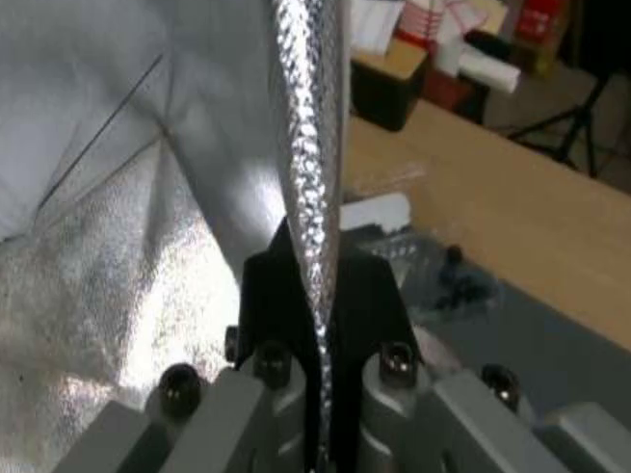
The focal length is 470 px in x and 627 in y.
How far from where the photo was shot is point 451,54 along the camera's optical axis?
3.923 ft

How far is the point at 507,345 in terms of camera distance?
57.3 centimetres

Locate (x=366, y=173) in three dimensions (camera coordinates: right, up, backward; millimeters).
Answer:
(78, 74, -748)

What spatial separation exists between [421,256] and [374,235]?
2.62 inches

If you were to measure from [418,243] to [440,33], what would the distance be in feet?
2.256

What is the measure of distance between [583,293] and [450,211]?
0.184 meters

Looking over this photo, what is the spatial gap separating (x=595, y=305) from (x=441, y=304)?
0.199 m

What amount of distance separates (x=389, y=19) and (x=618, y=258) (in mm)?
428

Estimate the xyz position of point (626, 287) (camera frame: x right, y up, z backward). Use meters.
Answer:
(0.403, -0.050, -0.649)

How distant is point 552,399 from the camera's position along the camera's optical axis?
1.756ft

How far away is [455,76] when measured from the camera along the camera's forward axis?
120.6 cm

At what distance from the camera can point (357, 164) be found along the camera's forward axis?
2.469 feet

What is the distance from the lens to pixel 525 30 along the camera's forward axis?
7.543 feet

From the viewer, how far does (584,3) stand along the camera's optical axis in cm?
241.5

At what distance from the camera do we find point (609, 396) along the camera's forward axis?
1.785 feet

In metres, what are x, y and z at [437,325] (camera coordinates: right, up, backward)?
(0.145, -0.080, -0.581)

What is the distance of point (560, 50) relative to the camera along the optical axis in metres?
2.590

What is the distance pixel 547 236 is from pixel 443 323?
0.221m
